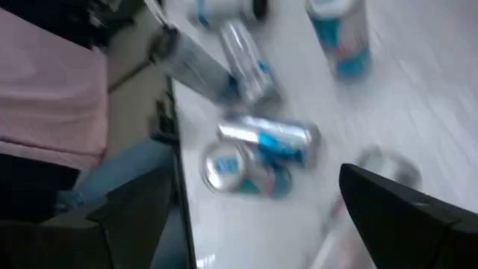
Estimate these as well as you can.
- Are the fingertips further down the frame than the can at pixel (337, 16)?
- Yes.
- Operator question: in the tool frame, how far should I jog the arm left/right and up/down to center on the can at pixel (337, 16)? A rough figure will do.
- Right by 8 centimetres and up by 8 centimetres.
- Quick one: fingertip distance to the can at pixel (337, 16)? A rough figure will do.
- Roughly 18 centimetres.
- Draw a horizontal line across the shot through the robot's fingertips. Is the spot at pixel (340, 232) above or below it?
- Below.
